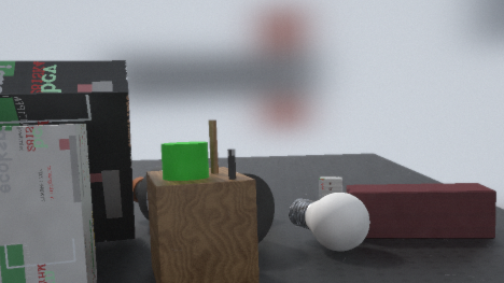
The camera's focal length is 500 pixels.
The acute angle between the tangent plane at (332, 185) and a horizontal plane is 90 deg.
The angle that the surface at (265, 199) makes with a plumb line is 0 deg.
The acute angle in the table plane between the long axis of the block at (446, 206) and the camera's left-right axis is 8 deg.
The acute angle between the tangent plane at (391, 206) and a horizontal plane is 90 deg.
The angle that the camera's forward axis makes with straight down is 87 deg.
